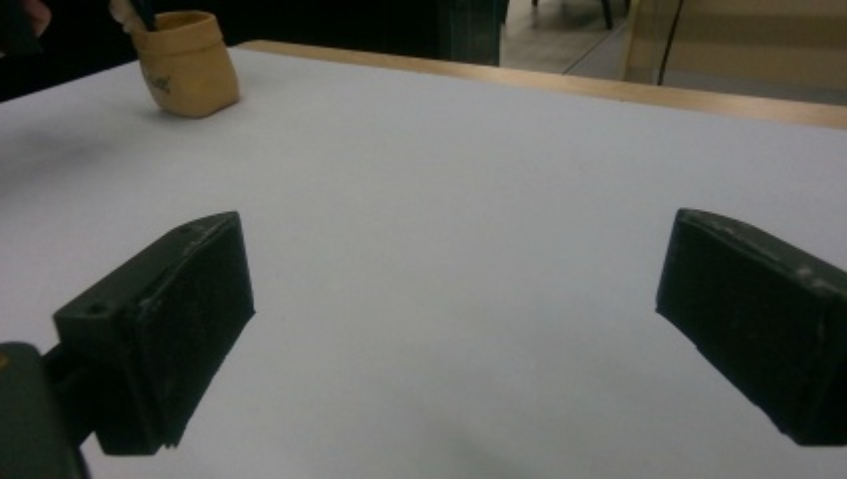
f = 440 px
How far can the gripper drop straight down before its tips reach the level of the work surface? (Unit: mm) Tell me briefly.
I'd estimate 74 millimetres.

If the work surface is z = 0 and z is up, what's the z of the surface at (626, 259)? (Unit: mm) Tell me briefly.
Its height is 0 millimetres.

